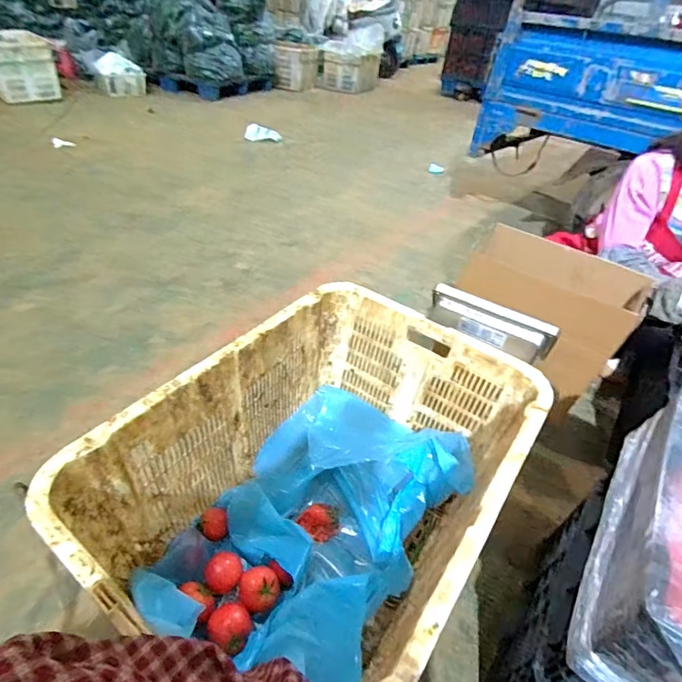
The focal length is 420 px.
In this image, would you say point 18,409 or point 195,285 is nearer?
point 18,409

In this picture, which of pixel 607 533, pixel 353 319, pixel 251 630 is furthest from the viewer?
pixel 353 319

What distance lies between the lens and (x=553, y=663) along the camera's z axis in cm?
50.4

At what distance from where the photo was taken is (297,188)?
2327 mm

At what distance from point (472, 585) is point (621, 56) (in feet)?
5.836

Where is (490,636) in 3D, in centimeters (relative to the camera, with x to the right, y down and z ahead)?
(27.0, 54.1, 74.5)

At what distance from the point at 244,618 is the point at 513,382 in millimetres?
614

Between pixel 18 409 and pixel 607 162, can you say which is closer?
pixel 18 409

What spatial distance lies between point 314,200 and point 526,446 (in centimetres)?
182.7

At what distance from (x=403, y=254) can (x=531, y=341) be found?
3.635 feet

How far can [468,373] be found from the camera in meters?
0.829

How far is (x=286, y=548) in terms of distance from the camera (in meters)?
0.732

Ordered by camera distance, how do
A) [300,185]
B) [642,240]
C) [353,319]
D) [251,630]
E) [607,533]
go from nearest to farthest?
1. [607,533]
2. [251,630]
3. [353,319]
4. [642,240]
5. [300,185]

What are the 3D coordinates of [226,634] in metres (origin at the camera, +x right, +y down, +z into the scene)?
(-0.182, 0.465, 0.620)

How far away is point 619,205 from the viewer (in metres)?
1.123

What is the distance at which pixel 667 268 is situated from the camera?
1153mm

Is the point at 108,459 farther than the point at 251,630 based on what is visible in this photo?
No

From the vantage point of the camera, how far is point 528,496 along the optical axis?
103.8cm

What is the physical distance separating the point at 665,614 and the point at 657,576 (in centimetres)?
3.5

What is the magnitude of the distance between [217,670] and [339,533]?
0.633m

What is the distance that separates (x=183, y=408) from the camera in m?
0.636

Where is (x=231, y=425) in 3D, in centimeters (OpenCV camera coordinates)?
(-21.2, 16.4, 78.4)

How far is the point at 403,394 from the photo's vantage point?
37.29 inches
